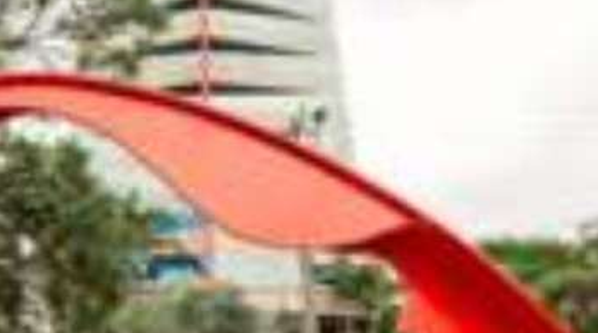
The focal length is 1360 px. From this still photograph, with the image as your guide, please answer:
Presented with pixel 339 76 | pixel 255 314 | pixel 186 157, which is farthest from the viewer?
pixel 339 76

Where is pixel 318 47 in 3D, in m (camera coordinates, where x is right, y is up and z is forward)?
(1.08, 6.66, 76.71)

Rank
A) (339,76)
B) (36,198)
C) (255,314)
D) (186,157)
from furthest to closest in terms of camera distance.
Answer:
(339,76), (255,314), (36,198), (186,157)

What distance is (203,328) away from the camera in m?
49.2

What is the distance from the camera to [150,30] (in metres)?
20.5

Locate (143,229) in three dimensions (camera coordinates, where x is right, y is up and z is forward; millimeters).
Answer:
(-2390, -966, 20901)

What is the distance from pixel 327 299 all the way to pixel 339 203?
45723 mm

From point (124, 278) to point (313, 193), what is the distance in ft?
33.3

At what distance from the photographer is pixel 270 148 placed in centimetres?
1163

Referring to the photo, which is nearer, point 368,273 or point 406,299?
point 406,299

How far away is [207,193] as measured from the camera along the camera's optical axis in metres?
11.0

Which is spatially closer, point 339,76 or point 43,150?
point 43,150

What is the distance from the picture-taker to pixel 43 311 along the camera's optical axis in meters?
21.2

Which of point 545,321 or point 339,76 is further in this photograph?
point 339,76

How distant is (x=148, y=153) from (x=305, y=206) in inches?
61.7

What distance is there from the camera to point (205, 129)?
11874 mm

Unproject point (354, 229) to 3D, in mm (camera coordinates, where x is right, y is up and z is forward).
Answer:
(438, -497, 10886)

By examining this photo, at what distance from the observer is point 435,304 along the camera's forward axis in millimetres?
12253

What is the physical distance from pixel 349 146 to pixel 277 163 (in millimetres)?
57508

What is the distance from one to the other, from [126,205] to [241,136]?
9.23 metres

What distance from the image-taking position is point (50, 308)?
69.0ft

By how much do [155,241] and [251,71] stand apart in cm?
5331

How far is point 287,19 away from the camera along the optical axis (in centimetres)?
7726
